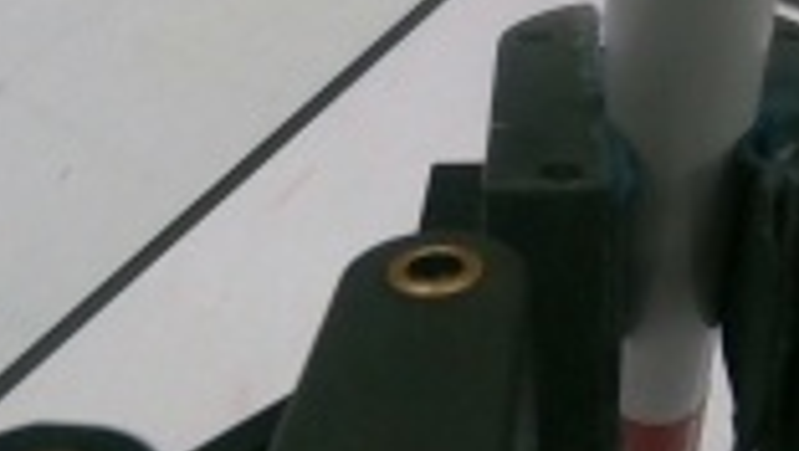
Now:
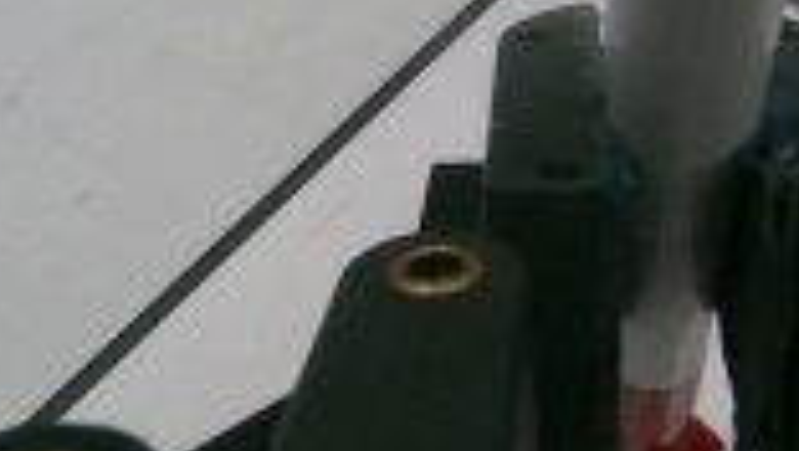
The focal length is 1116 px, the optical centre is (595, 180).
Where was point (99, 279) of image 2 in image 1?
[76, 247]
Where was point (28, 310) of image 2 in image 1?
[8, 275]
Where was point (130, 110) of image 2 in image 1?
[111, 94]
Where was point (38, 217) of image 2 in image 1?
[21, 192]
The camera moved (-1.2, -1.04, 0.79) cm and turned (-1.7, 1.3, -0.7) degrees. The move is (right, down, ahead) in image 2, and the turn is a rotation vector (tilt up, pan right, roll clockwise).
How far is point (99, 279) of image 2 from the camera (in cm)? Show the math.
Same point in image 1: (76, 247)
Lens distortion: small
Corrected for the turn = (76, 247) rotated by (1.7, -1.3, 0.7) degrees = (45, 208)
Parallax in y = 208 - 279 = -71 px
Pixels from centre = 208 - 180 = 28 px
Depth = (focal length * move down - pixels from centre * move ahead) / parallax = (1116 * (-1.04) - 28 * 0.79) / (-71) = (-1160.64 - 22.12) / (-71) = -1182.76 / (-71) = 16.7 cm
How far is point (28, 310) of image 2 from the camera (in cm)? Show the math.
Same point in image 1: (8, 275)
Lens distortion: small
Corrected for the turn = (8, 275) rotated by (1.7, -1.3, 0.7) degrees = (-24, 235)
Parallax in y = 235 - 310 = -75 px
Pixels from centre = 235 - 180 = 55 px
Depth = (focal length * move down - pixels from centre * move ahead) / parallax = (1116 * (-1.04) - 55 * 0.79) / (-75) = (-1160.64 - 43.45) / (-75) = -1204.09 / (-75) = 16.1 cm
